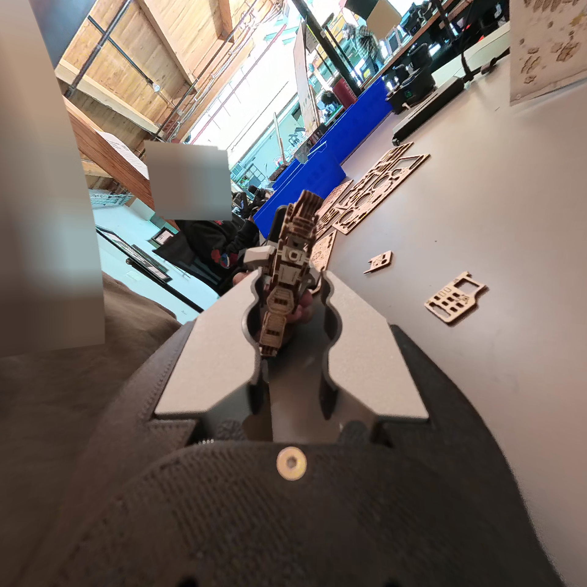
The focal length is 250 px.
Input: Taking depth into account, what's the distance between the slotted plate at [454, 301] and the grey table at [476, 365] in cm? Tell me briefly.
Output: Straight-line distance, the slotted plate at [454, 301] to the grey table at [476, 365]: 4.8 centimeters.
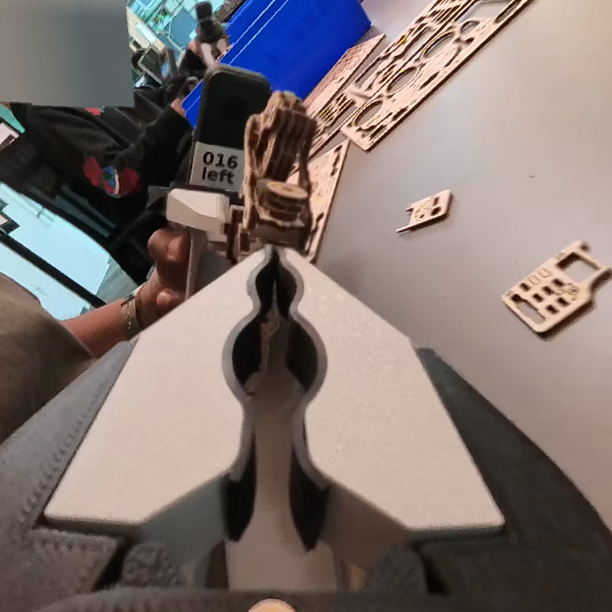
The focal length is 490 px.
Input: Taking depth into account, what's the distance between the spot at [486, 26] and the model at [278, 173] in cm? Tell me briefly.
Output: Straight-line distance, the spot at [486, 26] to the model at [278, 173]: 33.0 centimeters.
